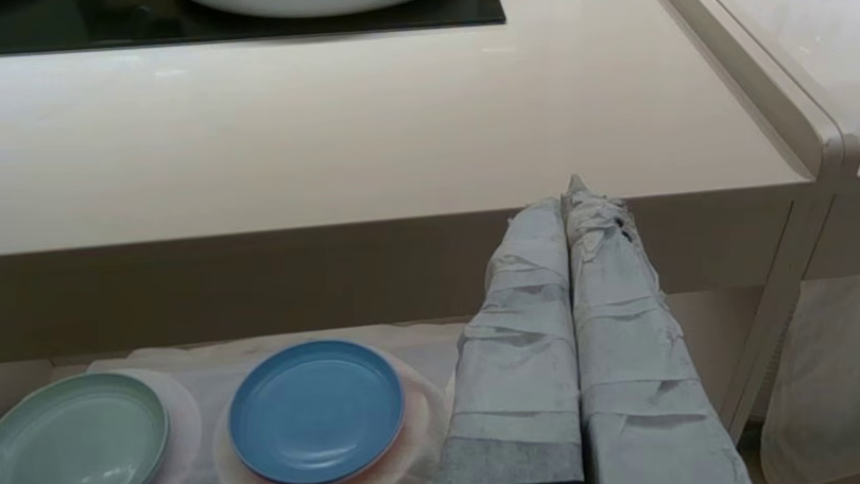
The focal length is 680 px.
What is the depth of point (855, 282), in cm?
66.5
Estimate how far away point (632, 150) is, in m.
0.456
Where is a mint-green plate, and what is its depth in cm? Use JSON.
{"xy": [69, 452], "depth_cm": 74.1}
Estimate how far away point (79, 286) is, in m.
0.398
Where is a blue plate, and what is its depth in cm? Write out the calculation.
Position in the image: (315, 415)
Edges: (229, 413), (402, 413)
Span in pixels = 402 − 229 = 173 px
True span ≈ 19.2 cm
Distance from the camera = focal length × true span / span in pixels = 680 × 19.2 / 173 = 75.5 cm
